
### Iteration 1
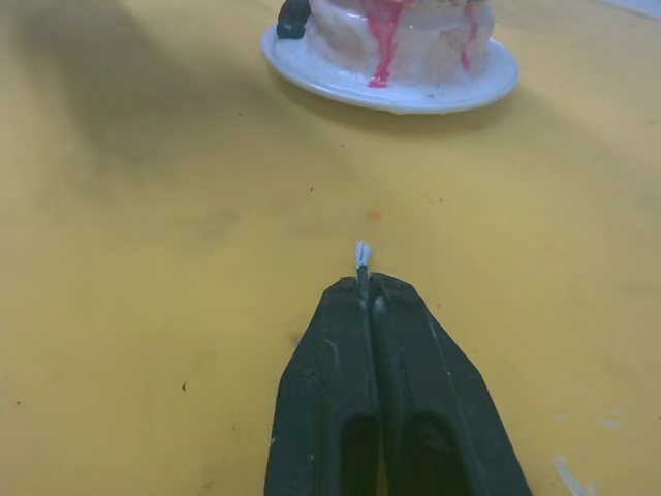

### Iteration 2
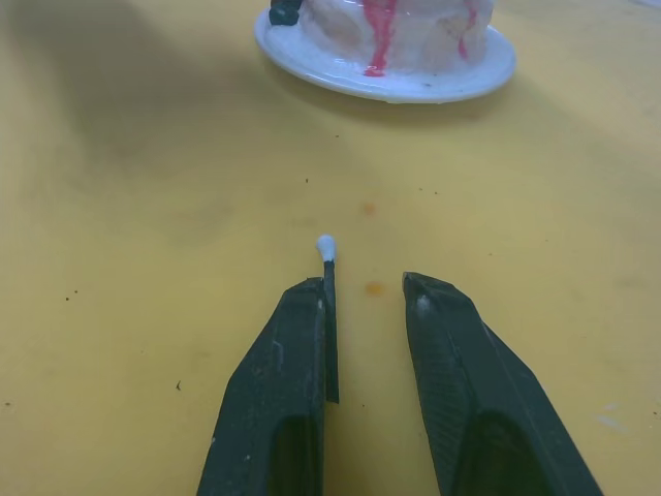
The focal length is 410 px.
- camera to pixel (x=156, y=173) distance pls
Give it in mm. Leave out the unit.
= 132
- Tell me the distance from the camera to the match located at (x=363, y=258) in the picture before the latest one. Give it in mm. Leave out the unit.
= 114
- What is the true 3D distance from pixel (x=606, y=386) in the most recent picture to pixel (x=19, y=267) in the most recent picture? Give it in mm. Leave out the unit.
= 150
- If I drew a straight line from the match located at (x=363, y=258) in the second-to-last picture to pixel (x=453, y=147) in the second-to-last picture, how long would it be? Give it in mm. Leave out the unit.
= 76
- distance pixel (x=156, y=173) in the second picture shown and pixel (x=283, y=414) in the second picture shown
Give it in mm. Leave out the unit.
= 100
